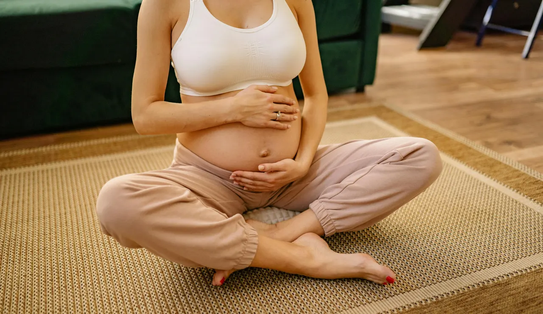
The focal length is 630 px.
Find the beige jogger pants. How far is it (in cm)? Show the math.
Position in the image: (216, 205)
Endpoints: (102, 227), (438, 170)
Span in the image = √((438 - 102)² + (227 - 170)²) = 341 px
Physical span ≈ 80.0 cm
Depth = focal length × physical span / span in the image = 630 × 80.0 / 341 = 147.8 cm
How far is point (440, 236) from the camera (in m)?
1.627
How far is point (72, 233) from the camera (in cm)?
168.0
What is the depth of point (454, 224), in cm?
168.2
